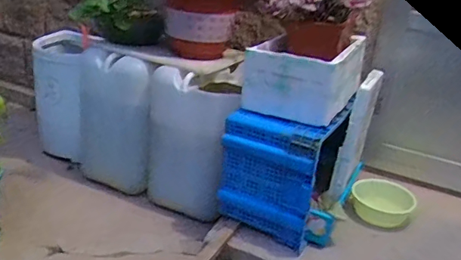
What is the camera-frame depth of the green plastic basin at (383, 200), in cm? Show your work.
Edge pixels: (351, 201), (417, 201)
Physical size across the view: about 22.7 cm
Size in pixels = 417 - 351 = 66 px
Focal length: about 490 px
Distance from the camera = focal length * physical size / size in pixels = 490 * 22.7 / 66 = 168.5 cm
